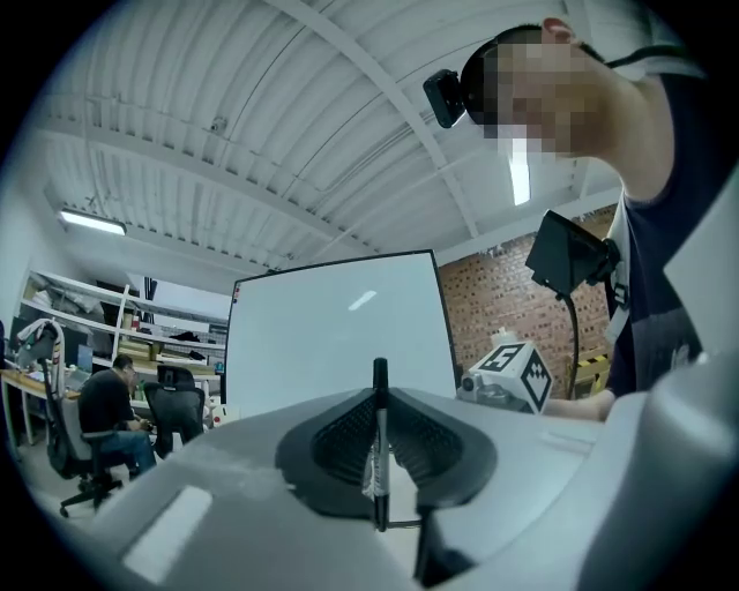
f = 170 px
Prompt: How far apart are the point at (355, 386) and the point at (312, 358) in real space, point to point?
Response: 22.7 cm.

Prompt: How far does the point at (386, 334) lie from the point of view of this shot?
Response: 73.9 cm.

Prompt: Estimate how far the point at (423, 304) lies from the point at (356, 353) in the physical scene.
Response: 36.4 cm.

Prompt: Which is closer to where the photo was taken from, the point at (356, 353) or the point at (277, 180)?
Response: The point at (356, 353).

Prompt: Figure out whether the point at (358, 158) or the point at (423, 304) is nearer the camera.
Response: The point at (423, 304).

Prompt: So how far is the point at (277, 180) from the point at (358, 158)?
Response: 82.4 cm.

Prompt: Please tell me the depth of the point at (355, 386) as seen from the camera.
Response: 68.5 cm.

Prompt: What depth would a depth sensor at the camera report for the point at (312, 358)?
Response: 73.9 cm.

